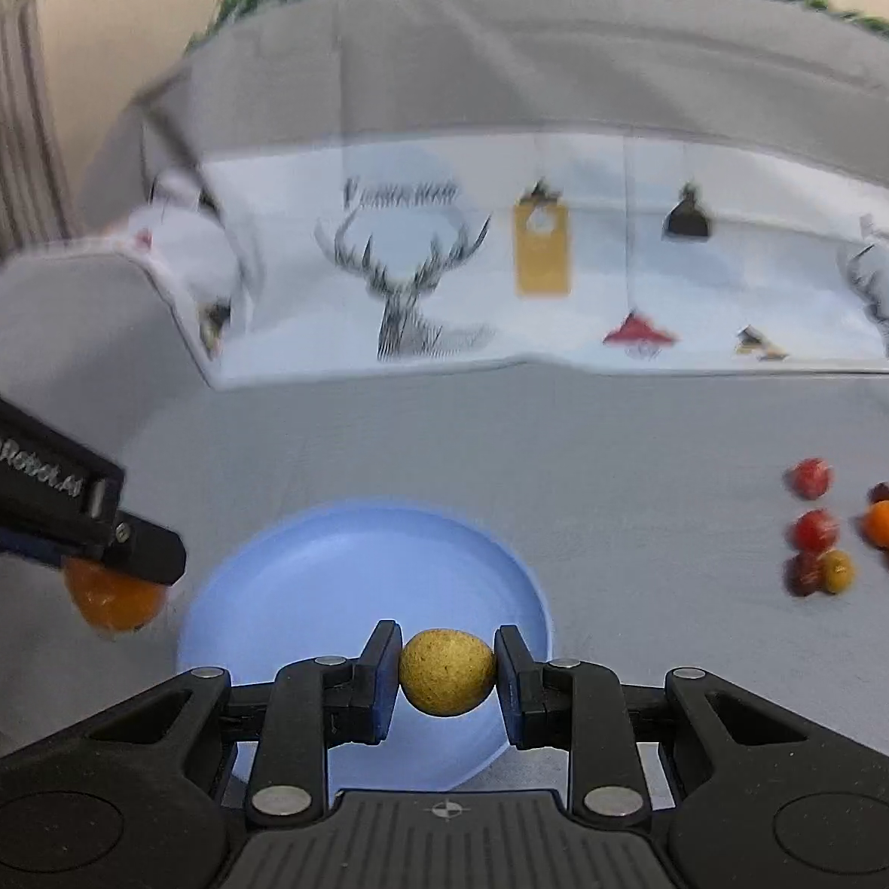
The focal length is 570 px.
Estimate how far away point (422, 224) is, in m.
0.57
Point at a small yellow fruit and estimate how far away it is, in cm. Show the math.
Pixel: (446, 671)
Opposite edges: (447, 629), (447, 717)
Apparent size = 717 - 629 = 88 px
Real size ≈ 2.0 cm
Distance from the camera = focal length * real size / apparent size = 570 * 2.0 / 88 = 13.0 cm
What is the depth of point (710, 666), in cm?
27.9
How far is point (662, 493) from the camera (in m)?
0.39
